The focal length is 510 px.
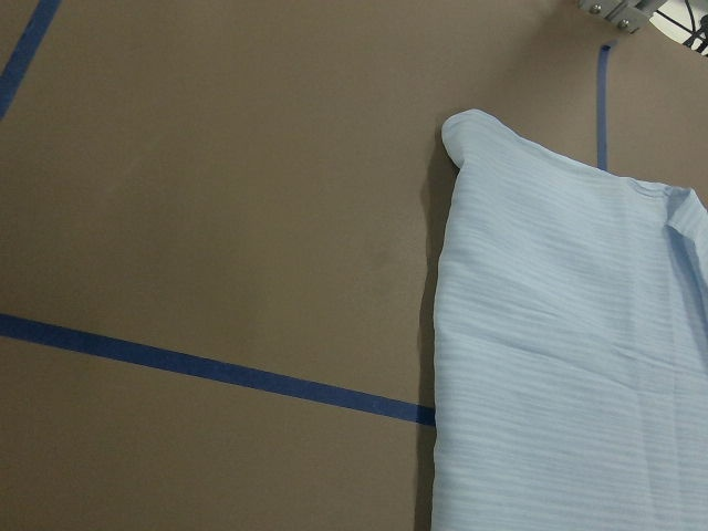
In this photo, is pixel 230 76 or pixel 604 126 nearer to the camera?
pixel 230 76

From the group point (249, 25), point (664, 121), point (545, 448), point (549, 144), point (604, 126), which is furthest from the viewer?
point (664, 121)

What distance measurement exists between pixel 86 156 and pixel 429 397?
23.1 cm

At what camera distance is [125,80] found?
0.960 feet

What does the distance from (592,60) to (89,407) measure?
1.504ft

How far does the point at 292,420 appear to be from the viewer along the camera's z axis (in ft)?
0.878

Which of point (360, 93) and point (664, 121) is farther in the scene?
point (664, 121)

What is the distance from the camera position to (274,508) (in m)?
0.252

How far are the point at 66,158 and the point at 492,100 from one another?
0.291m

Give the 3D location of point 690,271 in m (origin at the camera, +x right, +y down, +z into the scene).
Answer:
(0.267, 0.002, 0.408)

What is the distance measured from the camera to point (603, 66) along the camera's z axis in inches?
17.59

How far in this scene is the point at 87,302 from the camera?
9.88 inches

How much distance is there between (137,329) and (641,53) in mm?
487

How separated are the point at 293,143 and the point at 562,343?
217 millimetres

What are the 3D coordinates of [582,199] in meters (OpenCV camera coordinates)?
(0.173, -0.052, 0.391)

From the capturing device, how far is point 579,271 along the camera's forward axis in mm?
368

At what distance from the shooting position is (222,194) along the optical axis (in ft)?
0.959

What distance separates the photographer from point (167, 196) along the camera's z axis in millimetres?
281

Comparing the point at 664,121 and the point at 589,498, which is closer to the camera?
the point at 589,498

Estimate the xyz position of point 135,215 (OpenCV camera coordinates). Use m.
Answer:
(-0.116, -0.028, 0.272)

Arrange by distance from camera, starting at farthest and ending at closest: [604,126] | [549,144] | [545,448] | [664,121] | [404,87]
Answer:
[664,121] > [604,126] > [549,144] > [404,87] > [545,448]

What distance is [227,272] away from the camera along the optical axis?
0.279 m

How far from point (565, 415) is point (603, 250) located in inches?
5.18
